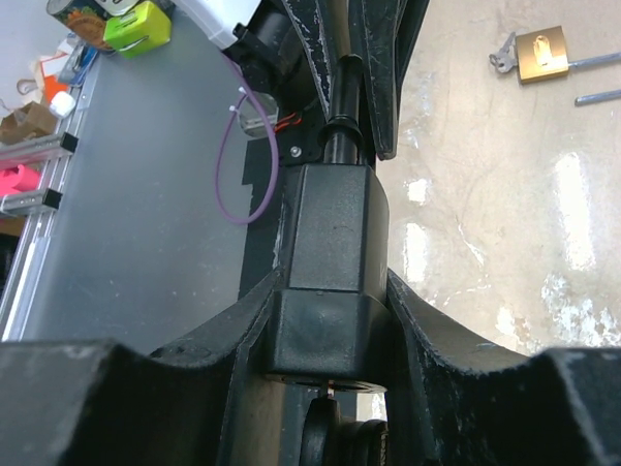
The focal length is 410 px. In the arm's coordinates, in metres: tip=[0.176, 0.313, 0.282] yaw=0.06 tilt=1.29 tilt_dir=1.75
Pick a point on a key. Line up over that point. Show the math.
Key: at (503, 54)
Going straight down, the gripper lands at: (445, 345)
Gap right in the image ≈ 0.095 m
Gap up in the image ≈ 0.301 m
Image right, in the arm's axes = (cos(yaw), sin(yaw)) = (cos(0.06), sin(0.06)) = (0.998, 0.060)
Image up, in the arm's axes = (-sin(yaw), cos(yaw)) = (-0.060, 0.998)
Move = gap right · image right + gap up · image up = 0.095 · (0.998, 0.060) + 0.301 · (-0.060, 0.998) = (0.077, 0.306) m
New position = tip + move = (0.176, 0.313) + (0.077, 0.306) = (0.253, 0.619) m
Distance to move = √(0.077² + 0.306²) = 0.316 m
Lined up to begin with (within 0.02 m)? 0.316 ≥ 0.02, so no
